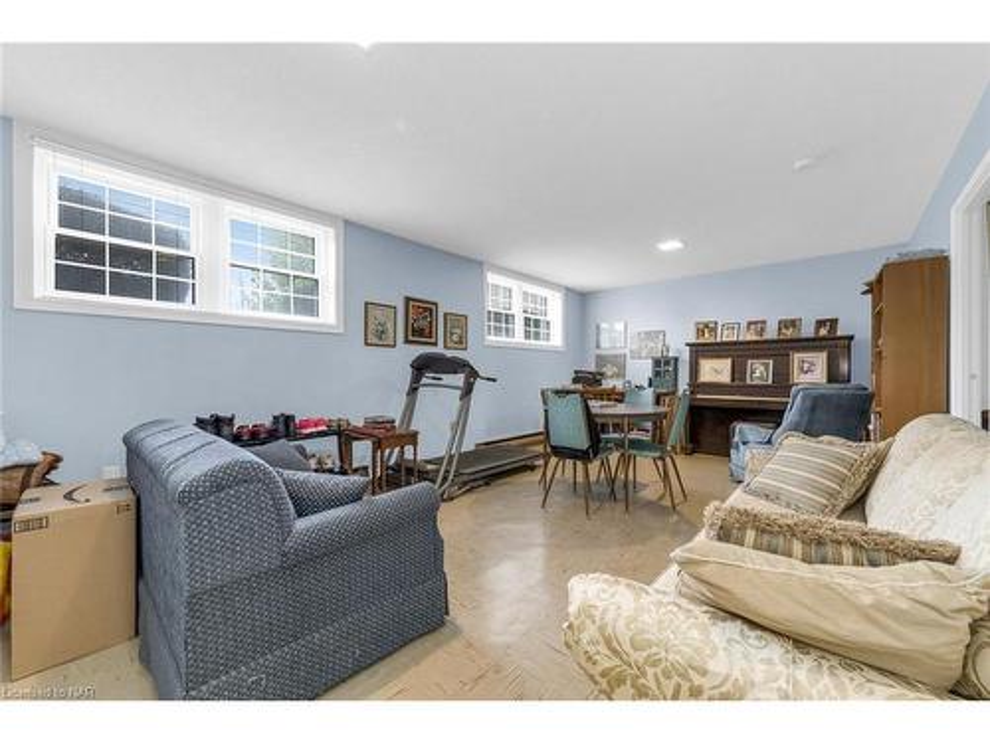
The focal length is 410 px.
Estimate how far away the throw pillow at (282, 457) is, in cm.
213.5
